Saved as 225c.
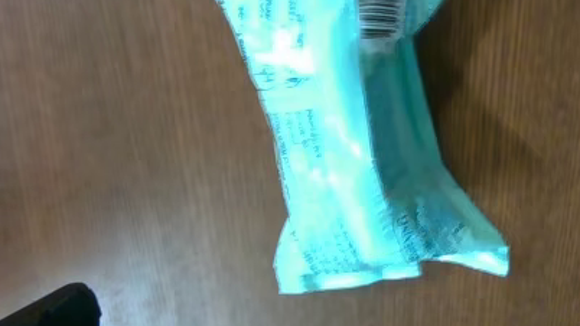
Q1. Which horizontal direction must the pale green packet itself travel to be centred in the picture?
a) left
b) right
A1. a

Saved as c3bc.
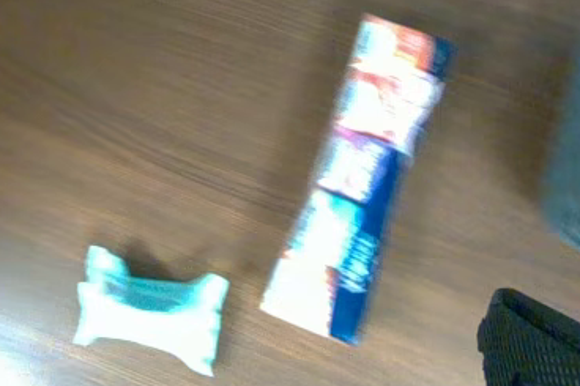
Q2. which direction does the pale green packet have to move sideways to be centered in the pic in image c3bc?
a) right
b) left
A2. a

